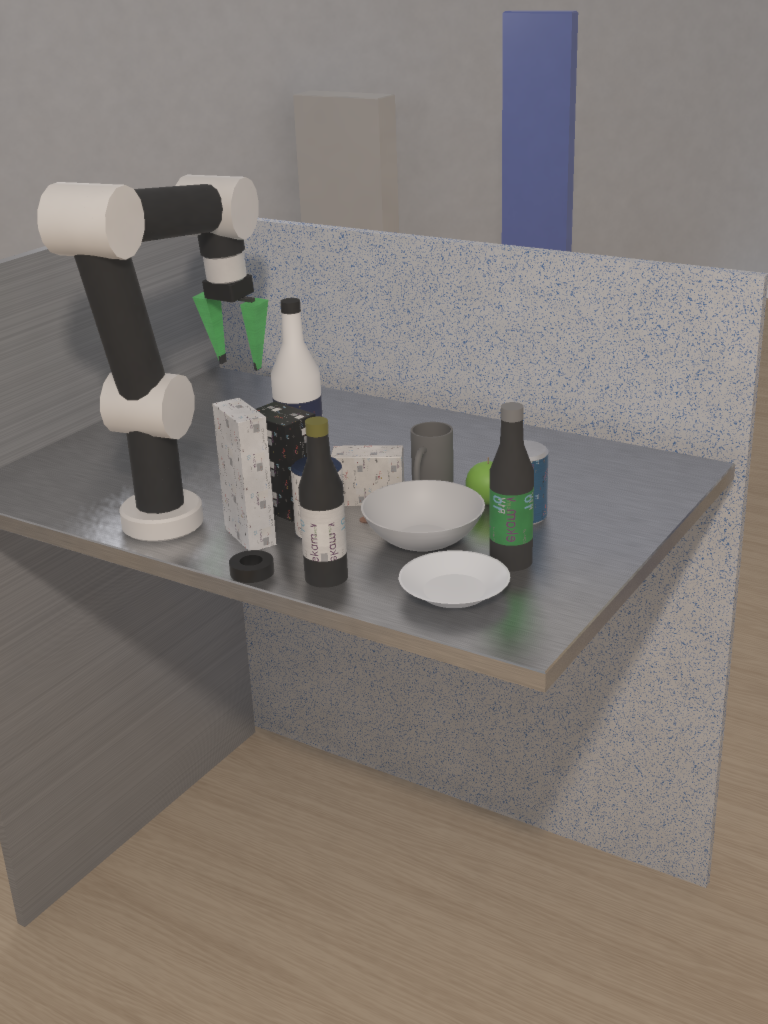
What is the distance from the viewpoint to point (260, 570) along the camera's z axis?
172.2 cm

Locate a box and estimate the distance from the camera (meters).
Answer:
[245,473], 1.757 meters

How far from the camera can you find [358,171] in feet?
16.209

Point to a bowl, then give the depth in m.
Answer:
(423, 513), 1.875 m

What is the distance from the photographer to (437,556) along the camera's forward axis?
5.686 ft

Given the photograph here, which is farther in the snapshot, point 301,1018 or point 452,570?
point 301,1018

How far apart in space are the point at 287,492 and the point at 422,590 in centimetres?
30.8

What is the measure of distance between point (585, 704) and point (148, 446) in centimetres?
106.1

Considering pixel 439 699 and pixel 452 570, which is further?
pixel 439 699

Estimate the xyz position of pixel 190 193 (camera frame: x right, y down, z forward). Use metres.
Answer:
(-0.280, -0.461, 1.820)

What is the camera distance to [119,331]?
1.700 metres

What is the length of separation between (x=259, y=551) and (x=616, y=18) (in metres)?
4.455

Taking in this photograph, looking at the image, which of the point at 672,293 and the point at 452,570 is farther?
the point at 672,293

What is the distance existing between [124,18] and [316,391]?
3344mm

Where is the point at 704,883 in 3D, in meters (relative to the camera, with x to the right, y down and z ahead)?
(0.622, 0.721, 2.439)

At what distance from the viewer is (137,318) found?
1702 mm

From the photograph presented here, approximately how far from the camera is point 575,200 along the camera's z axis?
5.730 metres

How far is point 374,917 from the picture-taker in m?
2.403

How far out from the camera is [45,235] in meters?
1.616
